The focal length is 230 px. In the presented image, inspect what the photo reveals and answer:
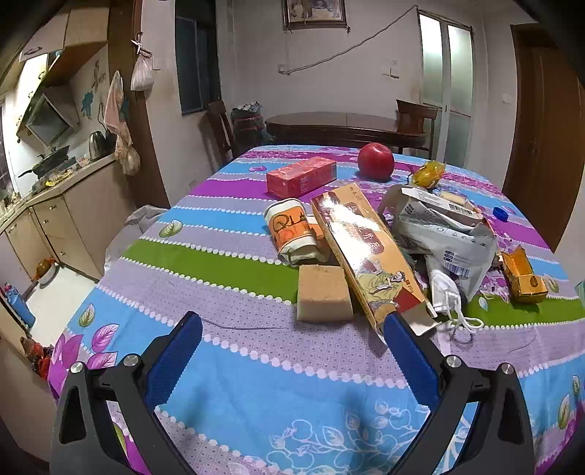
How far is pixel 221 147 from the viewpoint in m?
1.640

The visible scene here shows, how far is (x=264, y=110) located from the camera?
196.0 cm

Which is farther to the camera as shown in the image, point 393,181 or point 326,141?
point 326,141

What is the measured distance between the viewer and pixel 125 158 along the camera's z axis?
98.1 centimetres

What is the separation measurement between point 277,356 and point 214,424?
0.073m

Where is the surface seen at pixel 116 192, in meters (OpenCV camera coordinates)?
(-1.144, -0.364, 1.104)

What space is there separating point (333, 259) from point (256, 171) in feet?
1.102

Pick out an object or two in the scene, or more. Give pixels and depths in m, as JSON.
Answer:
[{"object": "long printed carton", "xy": [362, 252], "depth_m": 0.192}, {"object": "crumpled grey mailer bag", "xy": [450, 234], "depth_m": 0.182}, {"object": "face mask", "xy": [446, 292], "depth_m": 0.159}]

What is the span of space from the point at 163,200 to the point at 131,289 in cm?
130.5

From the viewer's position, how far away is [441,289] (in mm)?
165

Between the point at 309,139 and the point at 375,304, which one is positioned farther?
the point at 309,139

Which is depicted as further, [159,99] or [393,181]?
[159,99]

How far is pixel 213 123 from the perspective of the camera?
1.487 m

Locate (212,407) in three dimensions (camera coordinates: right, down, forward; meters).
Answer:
(-0.057, 0.114, 0.123)

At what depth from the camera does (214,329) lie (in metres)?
0.177

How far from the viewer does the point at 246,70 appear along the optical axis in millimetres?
1714

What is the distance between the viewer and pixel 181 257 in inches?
10.17

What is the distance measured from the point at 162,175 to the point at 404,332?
148.6 centimetres
